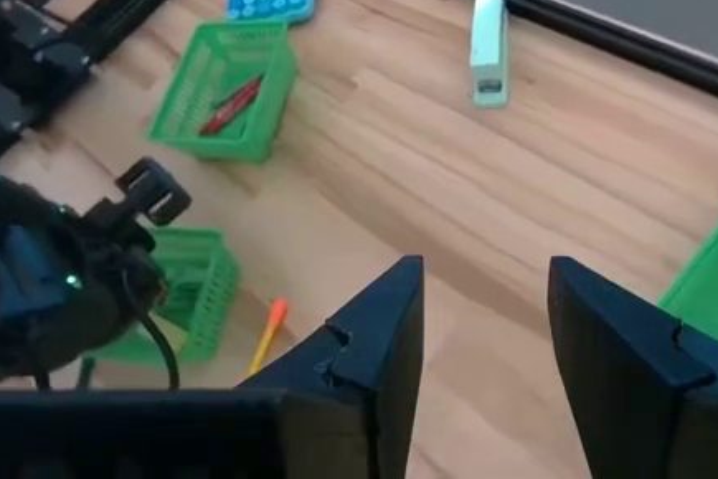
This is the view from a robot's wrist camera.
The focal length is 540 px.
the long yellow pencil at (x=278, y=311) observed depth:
46.7 centimeters
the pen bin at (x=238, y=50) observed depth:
60.4 centimeters
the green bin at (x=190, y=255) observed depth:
48.7 centimeters
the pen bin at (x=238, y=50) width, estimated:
12.3 centimeters
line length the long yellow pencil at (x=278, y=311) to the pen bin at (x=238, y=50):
30.8 centimeters
